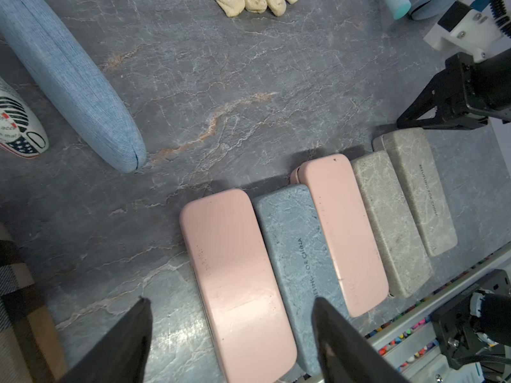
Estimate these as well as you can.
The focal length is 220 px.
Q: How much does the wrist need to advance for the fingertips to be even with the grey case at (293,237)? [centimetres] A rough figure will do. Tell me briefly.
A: Roughly 10 centimeters ahead of the tips.
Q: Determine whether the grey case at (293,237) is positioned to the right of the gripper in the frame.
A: yes
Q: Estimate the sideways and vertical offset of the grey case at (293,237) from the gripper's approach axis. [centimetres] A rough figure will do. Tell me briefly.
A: Shift 7 centimeters to the right and 5 centimeters down.
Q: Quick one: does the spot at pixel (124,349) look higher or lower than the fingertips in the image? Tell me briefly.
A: In the image, the spot at pixel (124,349) appears lower than the fingertips.
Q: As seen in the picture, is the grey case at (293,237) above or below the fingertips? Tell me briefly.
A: The grey case at (293,237) appears above the fingertips in the picture.
